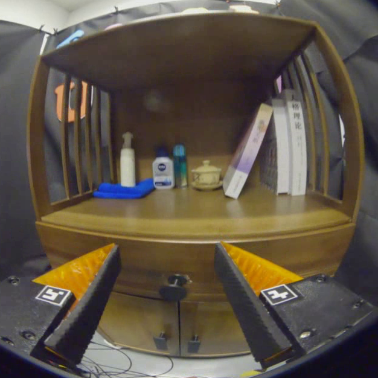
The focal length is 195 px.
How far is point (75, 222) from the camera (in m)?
0.292
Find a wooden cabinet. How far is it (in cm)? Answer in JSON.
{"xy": [196, 239], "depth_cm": 23.5}
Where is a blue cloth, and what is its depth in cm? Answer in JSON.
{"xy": [124, 189], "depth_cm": 46.4}
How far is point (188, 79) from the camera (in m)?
0.506
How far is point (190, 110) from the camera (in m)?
0.549
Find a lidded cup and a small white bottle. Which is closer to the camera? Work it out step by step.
Lidded cup: pixel (206, 175), depth ≈ 48.9 cm
Small white bottle: pixel (162, 173), depth ≈ 54.8 cm
Comparison: 48.9 < 54.8
Closer: lidded cup
